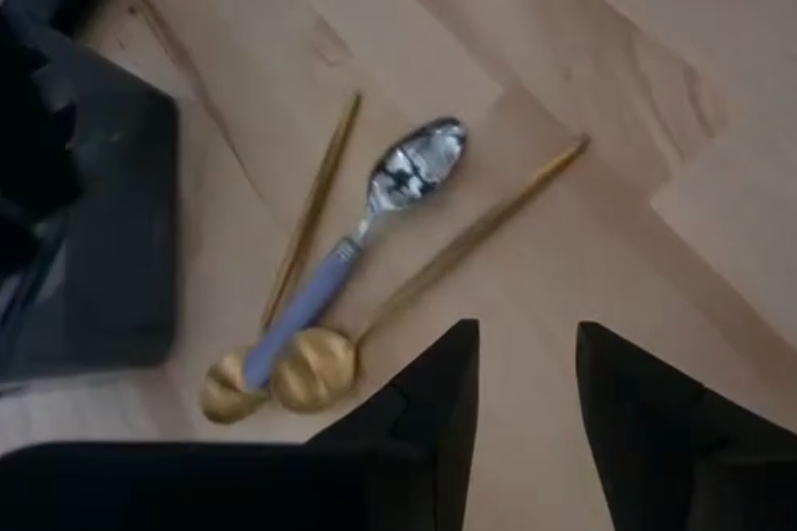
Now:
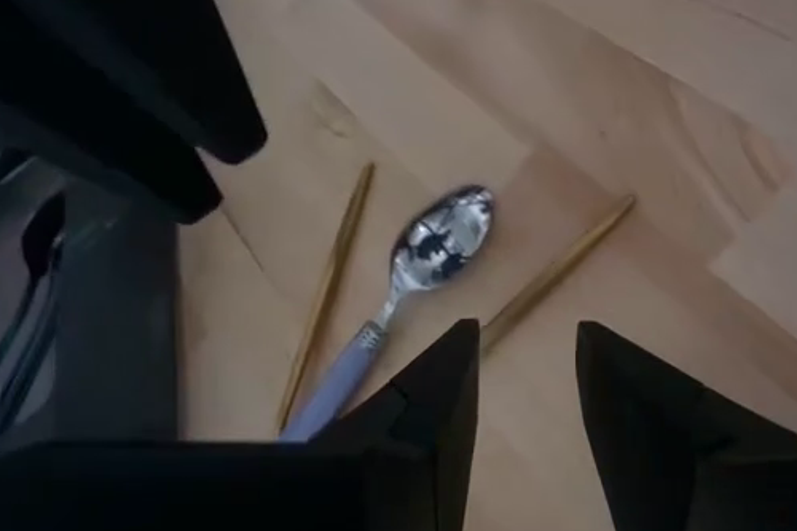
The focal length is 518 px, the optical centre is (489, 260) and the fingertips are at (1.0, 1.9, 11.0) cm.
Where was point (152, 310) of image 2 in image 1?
[153, 222]
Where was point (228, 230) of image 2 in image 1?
[227, 152]
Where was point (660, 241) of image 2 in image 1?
[607, 176]
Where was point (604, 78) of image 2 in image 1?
[576, 24]
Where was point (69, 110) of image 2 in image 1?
[87, 18]
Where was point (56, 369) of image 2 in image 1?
[66, 266]
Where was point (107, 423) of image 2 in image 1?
[112, 319]
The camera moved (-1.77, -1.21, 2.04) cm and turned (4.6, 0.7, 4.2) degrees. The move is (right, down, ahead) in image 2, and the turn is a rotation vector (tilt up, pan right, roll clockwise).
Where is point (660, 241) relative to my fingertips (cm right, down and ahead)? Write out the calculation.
Same point in image 1: (607, 176)
Lens distortion: small
Without the rotation = (607, 176) rotated by (-4.6, -0.7, -4.2) degrees = (594, 210)
Shift in x = 594 - 660 = -66 px
Pixels from centre = 594 - 489 = 105 px
Depth = (focal length · move right - pixels from centre · move ahead) / shift = (518 · (-1.77) - 105 · 2.04) / (-66) = (-916.86 - 214.2) / (-66) = -1131.06 / (-66) = 17.1 cm
Right of the camera = (x - centre x) · depth / focal length = (660 - 489) · 17.1 / 518 = 5.6 cm
Down from the camera = (y - centre y) · depth / focal length = (241 - 260) · 17.1 / 518 = -0.6 cm
Offset = (right, down, depth) - fingertips = (5.6, -0.6, 17.1) - (1.0, 1.9, 11.0) = (4.6, -2.5, 6.1) cm
Between the fingers? no
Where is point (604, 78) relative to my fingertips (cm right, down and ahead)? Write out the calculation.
Same point in image 1: (576, 24)
Lens distortion: small
Without the rotation = (576, 24) rotated by (-4.6, -0.7, -4.2) degrees = (551, 68)
Shift in x = 551 - 604 = -53 px
Pixels from centre = 551 - 489 = 62 px
Depth = (focal length · move right - pixels from centre · move ahead) / shift = (518 · (-1.77) - 62 · 2.04) / (-53) = (-916.86 - 126.48) / (-53) = -1043.34 / (-53) = 19.7 cm
Right of the camera = (x - centre x) · depth / focal length = (604 - 489) · 19.7 / 518 = 4.4 cm
Down from the camera = (y - centre y) · depth / focal length = (78 - 260) · 19.7 / 518 = -6.9 cm
Offset = (right, down, depth) - fingertips = (4.4, -6.9, 19.7) - (1.0, 1.9, 11.0) = (3.4, -8.8, 8.7) cm
Between the fingers? no
